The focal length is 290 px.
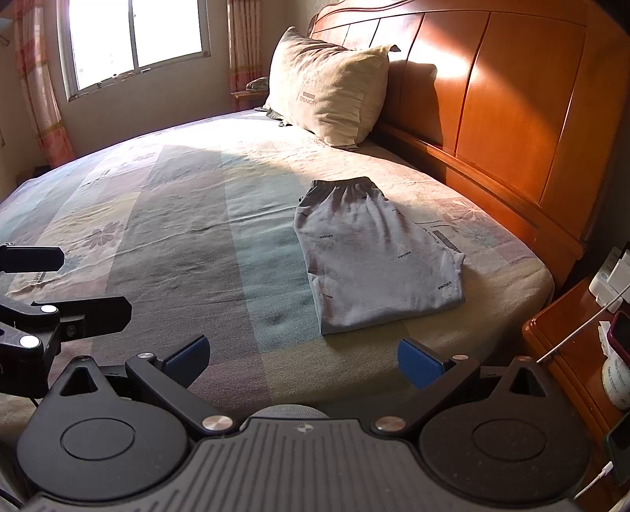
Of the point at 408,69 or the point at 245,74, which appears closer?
the point at 408,69

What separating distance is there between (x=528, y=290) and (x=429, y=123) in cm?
50.6

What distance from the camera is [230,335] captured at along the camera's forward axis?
0.341 m

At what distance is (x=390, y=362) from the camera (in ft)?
0.991

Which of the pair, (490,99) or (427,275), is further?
(490,99)

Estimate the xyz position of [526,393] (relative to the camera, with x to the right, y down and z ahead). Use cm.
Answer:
(6.9, 3.8, 6.6)

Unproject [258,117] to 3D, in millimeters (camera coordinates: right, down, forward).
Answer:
(-245, -786, 1348)

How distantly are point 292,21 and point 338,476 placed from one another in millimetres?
2687

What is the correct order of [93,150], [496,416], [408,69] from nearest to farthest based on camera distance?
1. [496,416]
2. [408,69]
3. [93,150]

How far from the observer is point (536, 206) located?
400mm

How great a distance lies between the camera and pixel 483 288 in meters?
0.362

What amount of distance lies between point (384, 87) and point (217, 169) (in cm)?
53.5

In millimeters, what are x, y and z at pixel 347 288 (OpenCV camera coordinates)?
(53, 23, 372)

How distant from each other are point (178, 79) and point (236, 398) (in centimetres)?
269.6

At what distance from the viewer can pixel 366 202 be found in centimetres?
51.5

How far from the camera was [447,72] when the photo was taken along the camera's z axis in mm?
526

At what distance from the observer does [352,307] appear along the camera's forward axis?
1.139 feet

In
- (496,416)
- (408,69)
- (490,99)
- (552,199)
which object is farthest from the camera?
(408,69)

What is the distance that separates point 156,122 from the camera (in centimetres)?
212.2

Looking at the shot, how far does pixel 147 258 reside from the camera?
0.463 metres

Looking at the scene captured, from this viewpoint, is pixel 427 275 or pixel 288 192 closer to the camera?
pixel 427 275

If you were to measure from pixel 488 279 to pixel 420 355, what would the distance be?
352 millimetres

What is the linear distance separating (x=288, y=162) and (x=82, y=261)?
566 mm
